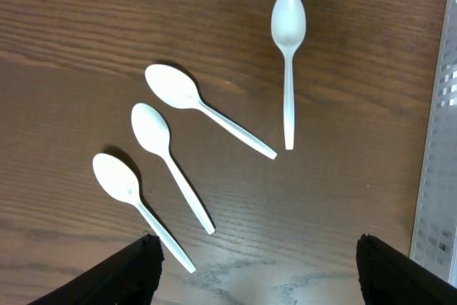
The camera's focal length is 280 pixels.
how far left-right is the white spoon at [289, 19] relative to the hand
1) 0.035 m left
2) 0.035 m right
2
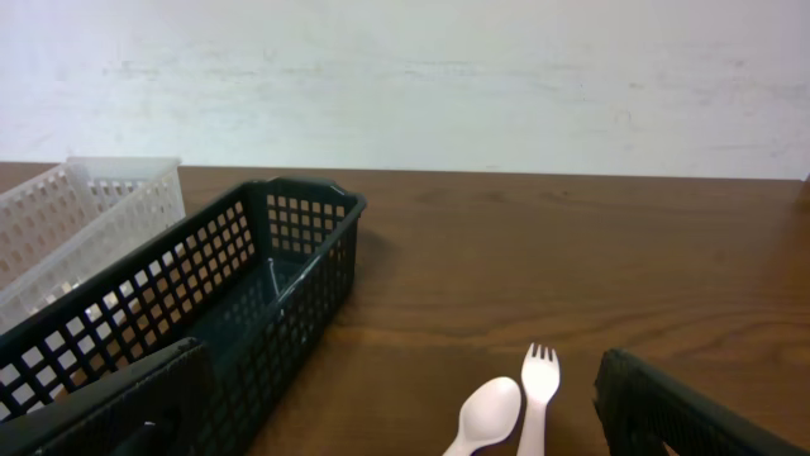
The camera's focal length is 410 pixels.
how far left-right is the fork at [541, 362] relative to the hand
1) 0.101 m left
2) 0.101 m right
2
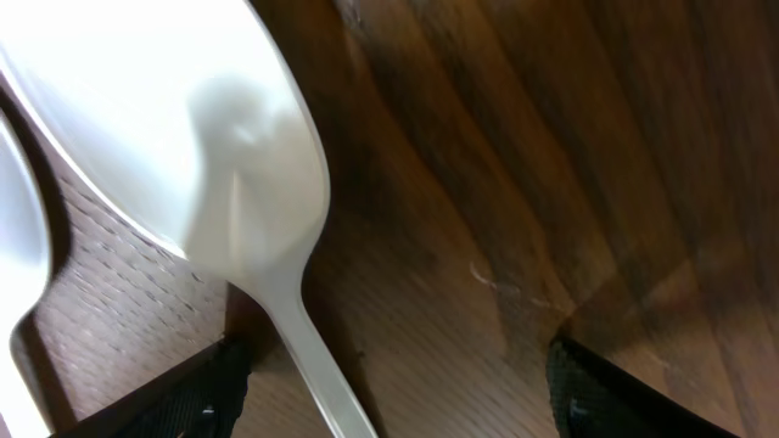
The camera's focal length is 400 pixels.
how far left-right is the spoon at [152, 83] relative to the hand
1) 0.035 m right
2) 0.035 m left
2
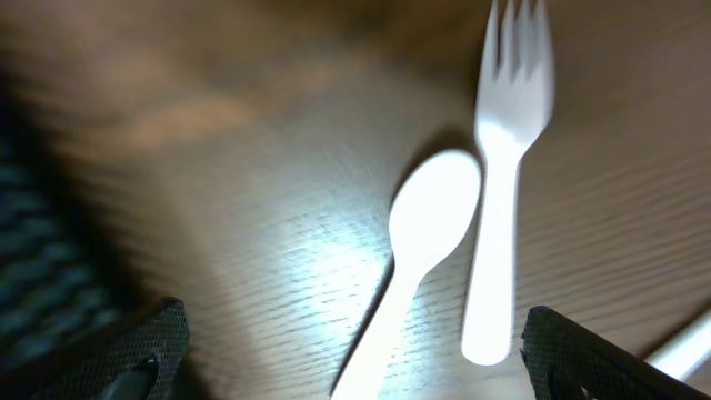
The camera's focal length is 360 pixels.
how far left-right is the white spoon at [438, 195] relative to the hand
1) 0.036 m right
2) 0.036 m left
1
